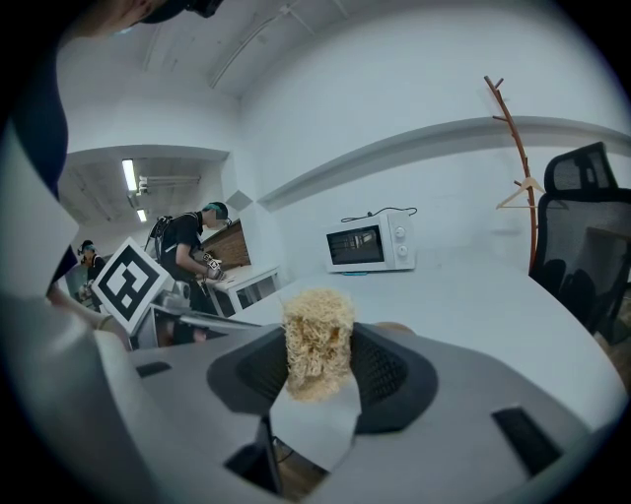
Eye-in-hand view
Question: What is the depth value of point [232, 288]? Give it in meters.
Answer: 1.005 meters

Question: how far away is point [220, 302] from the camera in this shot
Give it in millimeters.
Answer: 1483 millimeters

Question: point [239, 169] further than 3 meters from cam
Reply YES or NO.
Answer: NO

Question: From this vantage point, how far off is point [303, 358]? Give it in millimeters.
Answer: 92 millimeters

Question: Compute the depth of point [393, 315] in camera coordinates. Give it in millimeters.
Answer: 345 millimeters

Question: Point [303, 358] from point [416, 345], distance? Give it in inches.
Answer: 2.9 inches

